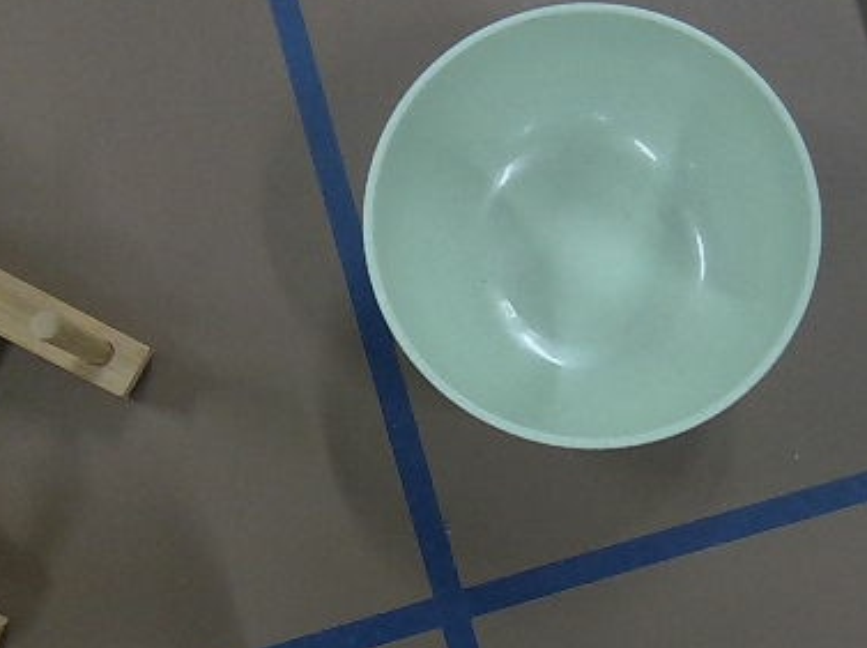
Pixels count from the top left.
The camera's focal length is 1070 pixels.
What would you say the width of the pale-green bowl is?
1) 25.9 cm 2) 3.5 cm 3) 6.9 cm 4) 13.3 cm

4

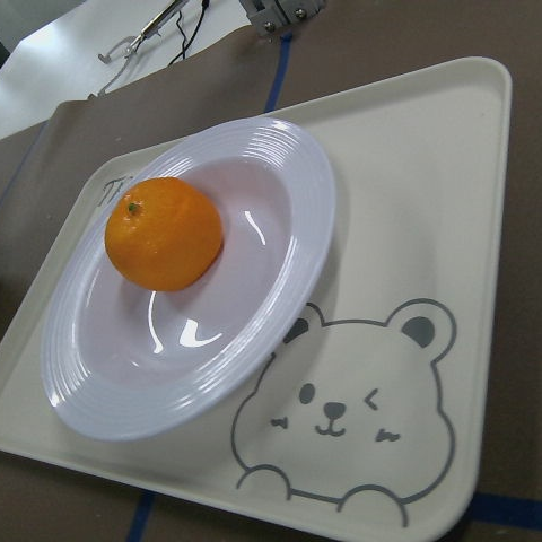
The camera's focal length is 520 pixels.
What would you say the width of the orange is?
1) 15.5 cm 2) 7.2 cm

2

